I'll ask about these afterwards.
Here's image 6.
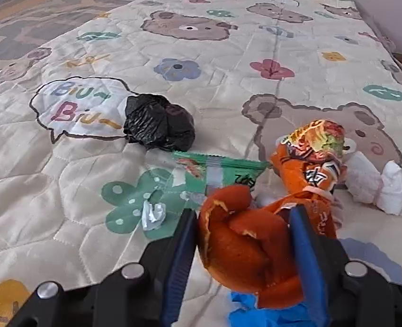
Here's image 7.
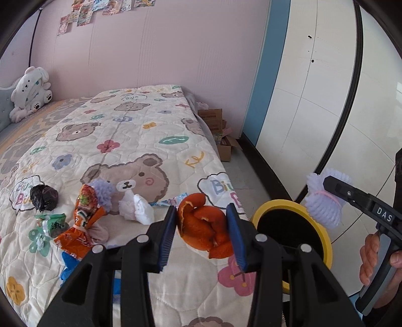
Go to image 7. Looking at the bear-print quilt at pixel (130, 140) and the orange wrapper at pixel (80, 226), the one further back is the bear-print quilt.
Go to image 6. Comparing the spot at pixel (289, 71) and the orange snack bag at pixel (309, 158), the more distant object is the spot at pixel (289, 71).
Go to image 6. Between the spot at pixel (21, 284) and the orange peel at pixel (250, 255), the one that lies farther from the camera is the spot at pixel (21, 284).
